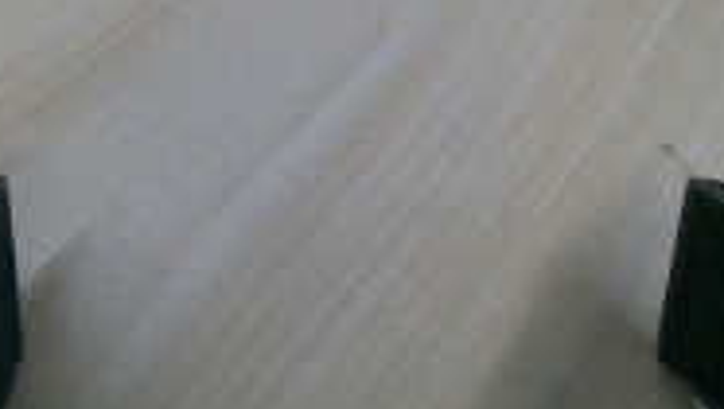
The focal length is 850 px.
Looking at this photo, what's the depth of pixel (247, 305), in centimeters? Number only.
10.4
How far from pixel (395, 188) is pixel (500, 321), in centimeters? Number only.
2.1
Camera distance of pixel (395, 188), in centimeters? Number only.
11.2
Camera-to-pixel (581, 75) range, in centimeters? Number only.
12.2
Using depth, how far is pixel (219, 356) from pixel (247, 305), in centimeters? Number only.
0.7
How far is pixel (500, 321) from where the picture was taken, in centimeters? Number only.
10.7
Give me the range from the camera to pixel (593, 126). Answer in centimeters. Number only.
11.9
